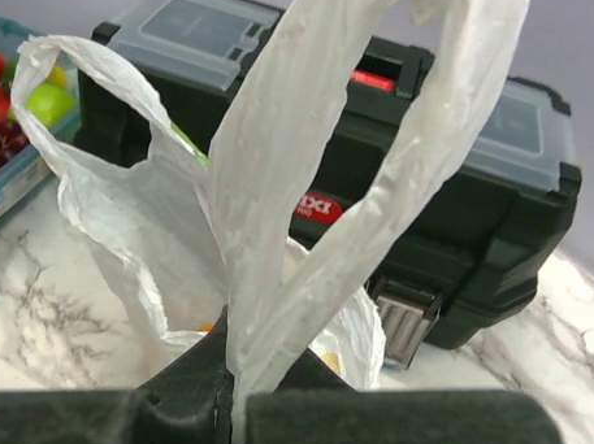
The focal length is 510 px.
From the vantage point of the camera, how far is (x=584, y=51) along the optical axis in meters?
0.53

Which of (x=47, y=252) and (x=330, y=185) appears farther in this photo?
(x=47, y=252)

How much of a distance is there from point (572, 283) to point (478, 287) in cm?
27.3

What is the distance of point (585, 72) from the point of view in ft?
1.77

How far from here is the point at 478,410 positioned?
0.108ft

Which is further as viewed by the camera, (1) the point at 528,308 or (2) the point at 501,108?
(1) the point at 528,308

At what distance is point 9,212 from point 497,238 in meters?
0.46

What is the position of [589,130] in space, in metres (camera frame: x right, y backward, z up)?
(0.316, -0.561, 0.099)

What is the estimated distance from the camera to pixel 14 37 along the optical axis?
0.61 meters

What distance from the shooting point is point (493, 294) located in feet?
1.32

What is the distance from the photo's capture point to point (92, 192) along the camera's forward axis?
0.31 metres

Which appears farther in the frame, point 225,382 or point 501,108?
point 501,108

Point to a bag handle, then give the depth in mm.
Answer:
[378, 116], 392 mm

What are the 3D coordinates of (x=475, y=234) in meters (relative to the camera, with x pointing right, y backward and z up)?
(0.135, -0.392, -0.010)

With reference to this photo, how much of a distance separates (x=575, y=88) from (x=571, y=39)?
0.168 ft

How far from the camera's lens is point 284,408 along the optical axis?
0.03m

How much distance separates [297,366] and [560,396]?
0.50m

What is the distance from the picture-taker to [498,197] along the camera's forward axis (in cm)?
37.2
